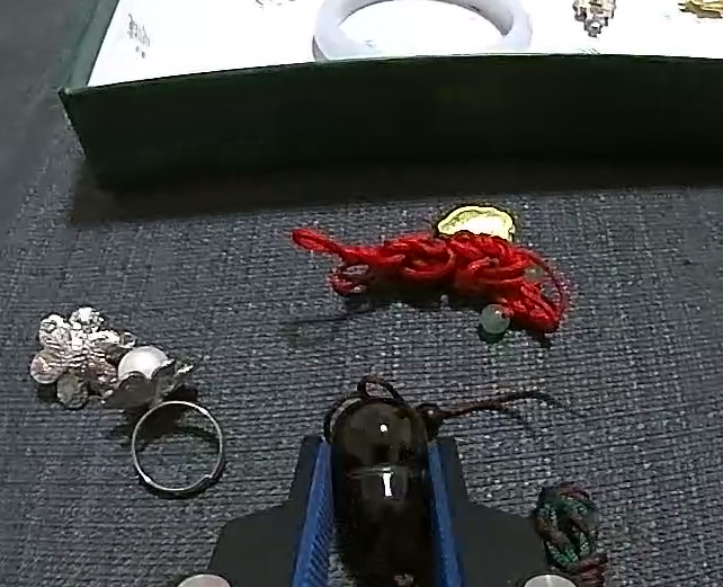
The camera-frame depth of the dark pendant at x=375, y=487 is 11.1 centimetres.
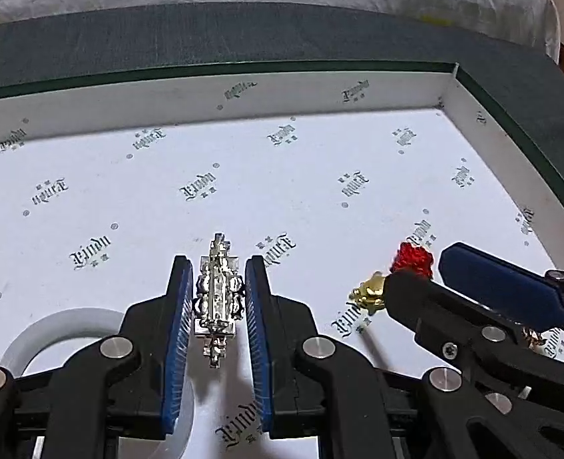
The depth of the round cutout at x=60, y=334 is 13.2 centimetres.
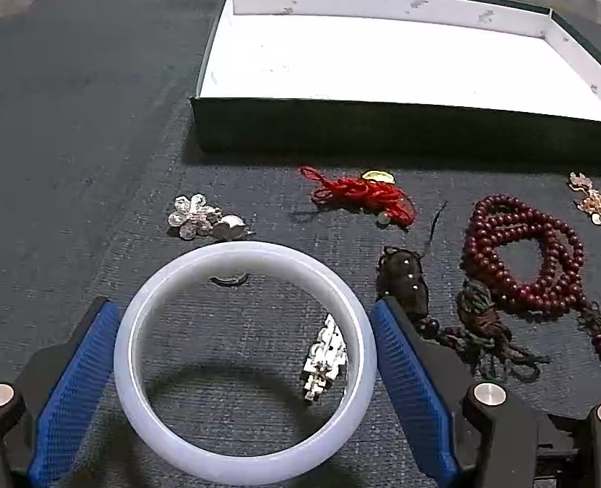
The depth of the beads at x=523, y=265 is 20.2 centimetres.
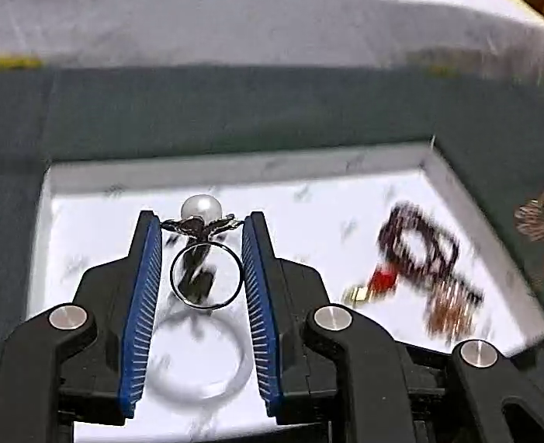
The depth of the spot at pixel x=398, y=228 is 37.7 centimetres.
